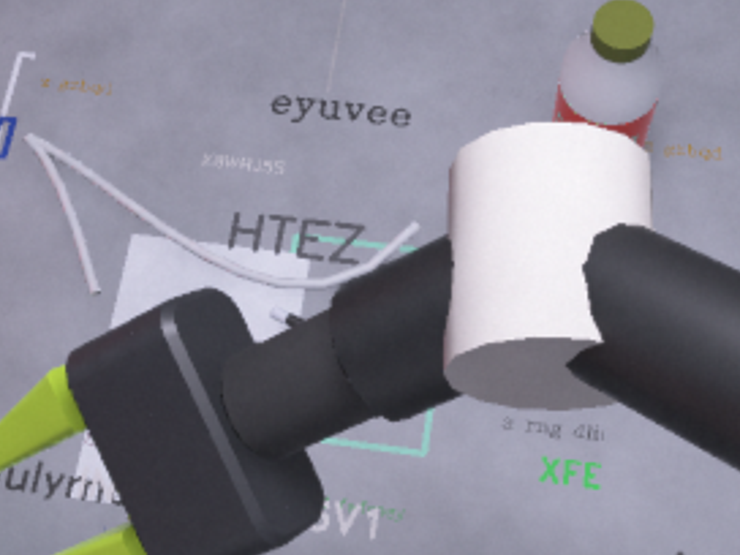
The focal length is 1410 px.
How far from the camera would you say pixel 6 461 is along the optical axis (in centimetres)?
54.0

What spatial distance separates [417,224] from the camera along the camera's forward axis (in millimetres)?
810

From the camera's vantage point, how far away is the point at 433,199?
82.3 centimetres

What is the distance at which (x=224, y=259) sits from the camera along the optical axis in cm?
80.5

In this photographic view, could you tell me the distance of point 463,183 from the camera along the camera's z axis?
1.490 feet

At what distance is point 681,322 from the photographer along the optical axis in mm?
400

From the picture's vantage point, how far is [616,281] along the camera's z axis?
41.6 centimetres

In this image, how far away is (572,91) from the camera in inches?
29.20
